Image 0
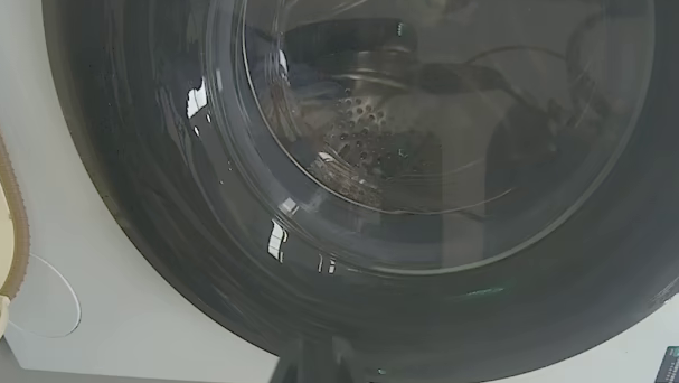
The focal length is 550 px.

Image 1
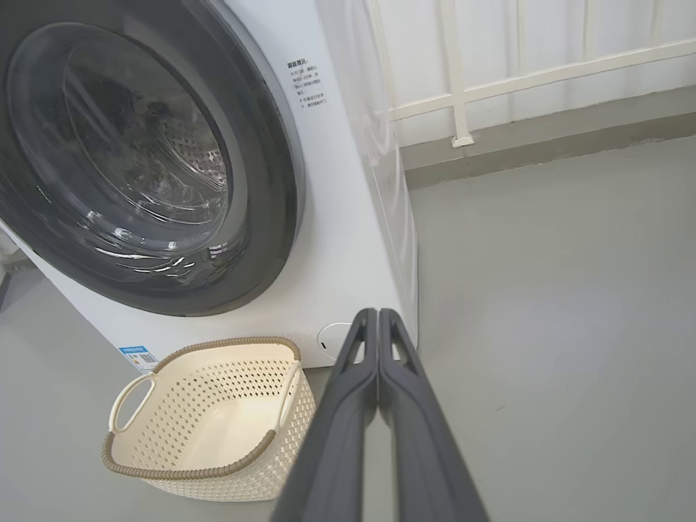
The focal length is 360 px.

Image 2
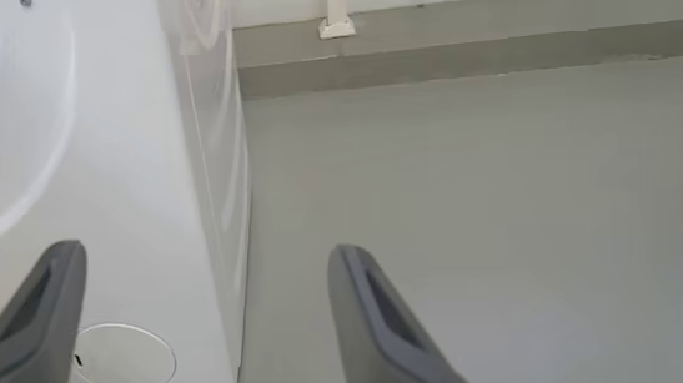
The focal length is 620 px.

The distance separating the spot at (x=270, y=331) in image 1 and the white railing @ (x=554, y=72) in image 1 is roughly 1.07 m.
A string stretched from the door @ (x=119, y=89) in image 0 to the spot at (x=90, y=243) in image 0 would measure 0.16 m.
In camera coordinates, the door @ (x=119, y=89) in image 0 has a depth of 0.36 m.
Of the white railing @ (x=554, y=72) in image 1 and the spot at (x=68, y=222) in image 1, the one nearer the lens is the spot at (x=68, y=222) in image 1.
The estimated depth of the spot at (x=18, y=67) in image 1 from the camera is 0.41 m.
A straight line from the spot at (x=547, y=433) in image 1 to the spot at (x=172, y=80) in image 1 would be 0.63 m long.
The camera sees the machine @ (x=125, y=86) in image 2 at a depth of 0.40 m.
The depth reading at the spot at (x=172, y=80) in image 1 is 0.42 m.
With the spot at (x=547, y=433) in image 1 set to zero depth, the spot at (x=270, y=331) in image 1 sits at 0.15 m.
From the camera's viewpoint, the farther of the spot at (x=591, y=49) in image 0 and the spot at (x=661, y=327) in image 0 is the spot at (x=661, y=327) in image 0.
